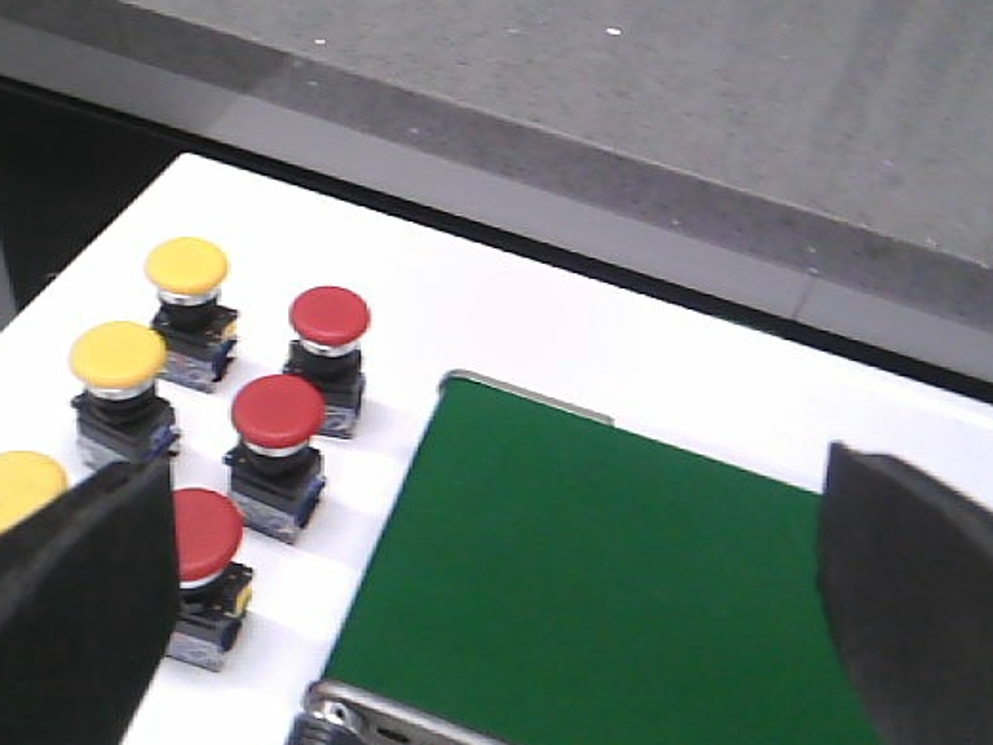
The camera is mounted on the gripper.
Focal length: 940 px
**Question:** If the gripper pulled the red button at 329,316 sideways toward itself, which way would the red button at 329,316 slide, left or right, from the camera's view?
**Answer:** right

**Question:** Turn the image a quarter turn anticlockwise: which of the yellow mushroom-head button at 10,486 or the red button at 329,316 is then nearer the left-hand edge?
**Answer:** the red button

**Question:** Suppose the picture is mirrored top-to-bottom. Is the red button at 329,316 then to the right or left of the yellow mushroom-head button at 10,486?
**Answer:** right

